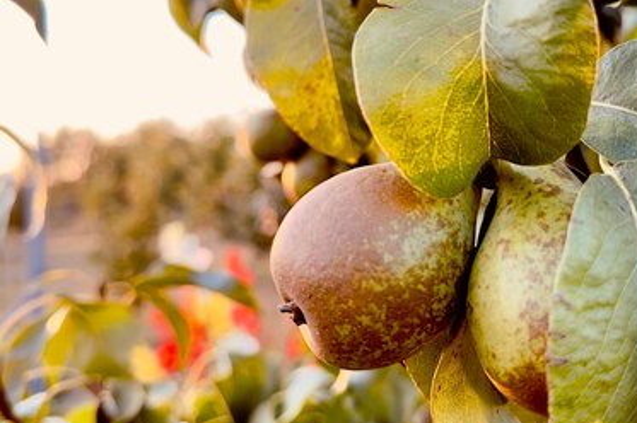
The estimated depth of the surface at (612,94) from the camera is 0.543 metres.
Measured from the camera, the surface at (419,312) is 0.510 metres away.
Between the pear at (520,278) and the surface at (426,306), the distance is 0.040 metres.
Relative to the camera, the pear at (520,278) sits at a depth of 0.485 metres.
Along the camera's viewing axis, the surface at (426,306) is 0.510 metres out.
